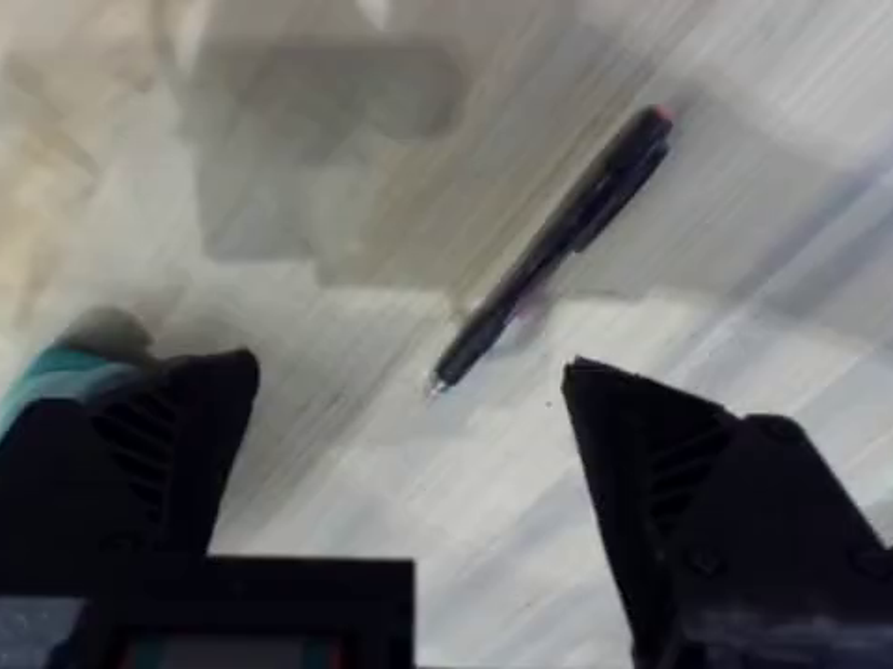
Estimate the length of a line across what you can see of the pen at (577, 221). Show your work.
True span ≈ 14.2 cm
Endpoints: (430, 395), (668, 114)
Span in the image = √((668 - 430)² + (395 - 114)²) = 368 px
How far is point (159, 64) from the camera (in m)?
0.231
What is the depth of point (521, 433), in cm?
30.2
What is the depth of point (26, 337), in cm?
28.7
